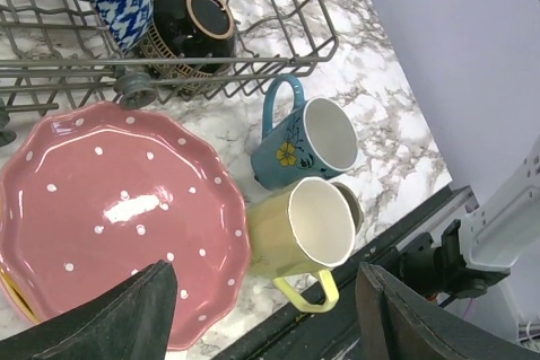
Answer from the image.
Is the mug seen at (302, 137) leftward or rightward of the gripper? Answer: right
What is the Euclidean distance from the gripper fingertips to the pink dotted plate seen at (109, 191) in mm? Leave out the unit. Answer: 231
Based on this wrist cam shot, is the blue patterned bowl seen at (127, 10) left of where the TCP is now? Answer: Yes
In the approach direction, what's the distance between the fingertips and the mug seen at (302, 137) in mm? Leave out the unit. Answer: 252
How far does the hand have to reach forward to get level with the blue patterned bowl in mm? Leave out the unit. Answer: 248
